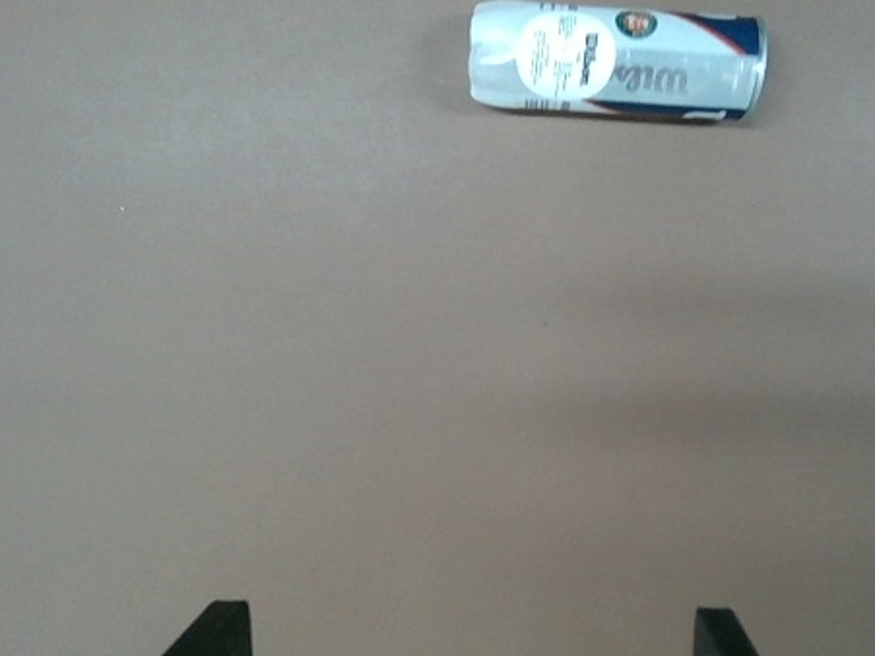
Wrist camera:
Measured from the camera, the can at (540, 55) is 0.532 m away.
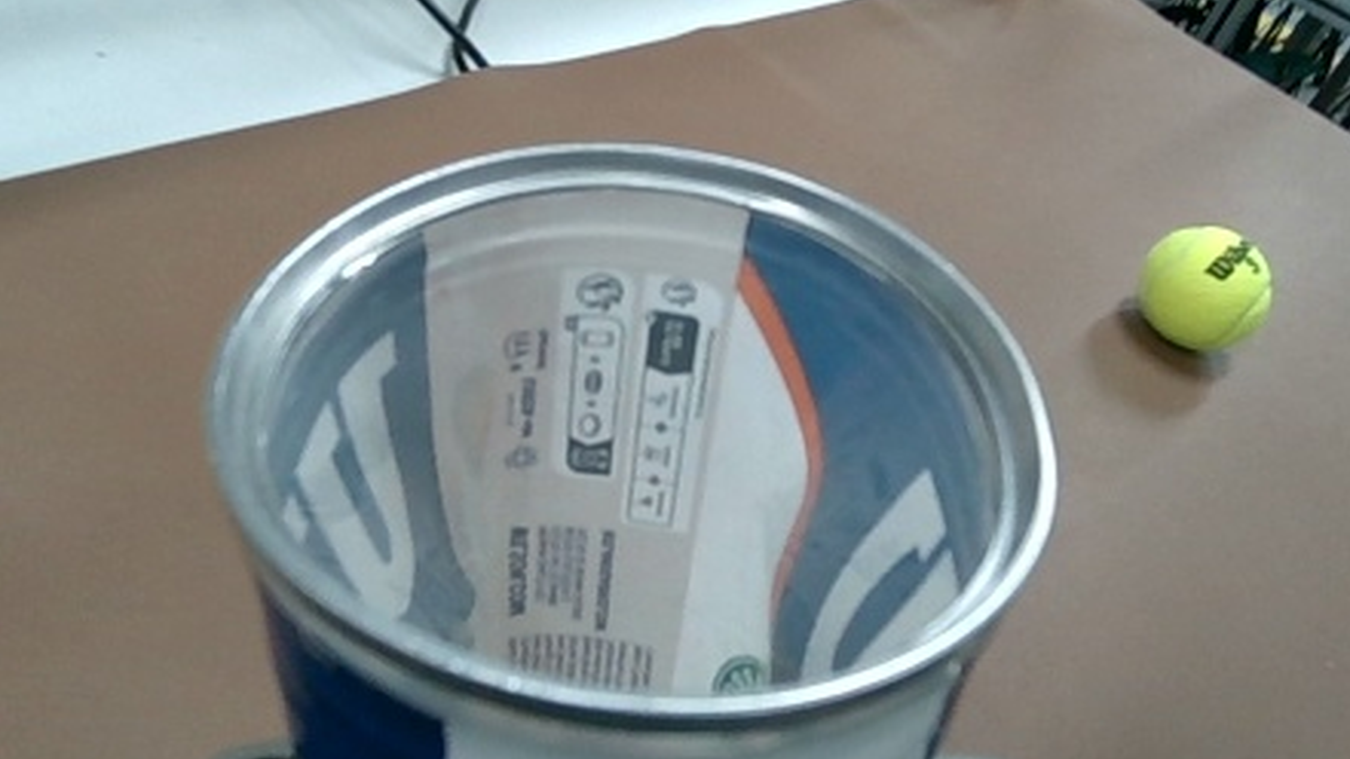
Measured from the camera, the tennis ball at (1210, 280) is 0.633 m away.
